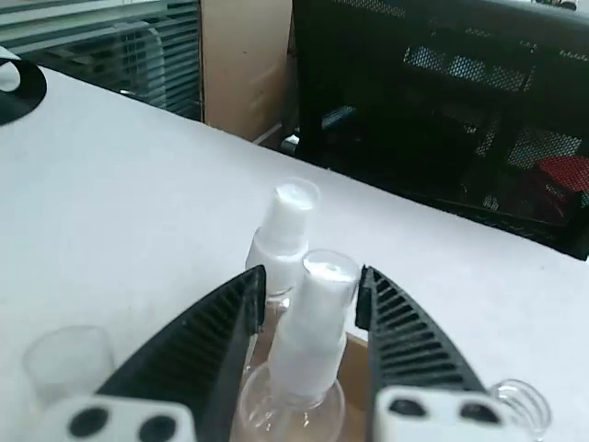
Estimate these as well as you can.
When you look at this picture and think about how far things are from the camera, which would you say is nearer, the spot at (552, 73) or the spot at (334, 156)?
Answer:
the spot at (552, 73)
When you look at this picture and think about how far things are from the camera, which would you say is nearer, the spot at (536, 227) or the spot at (573, 44)?
Answer:
the spot at (573, 44)
What's the camera's distance to the spot at (574, 268)?
Answer:
379mm
Given 600mm, is the spot at (147, 215) nearer the camera than that?
Answer:
yes
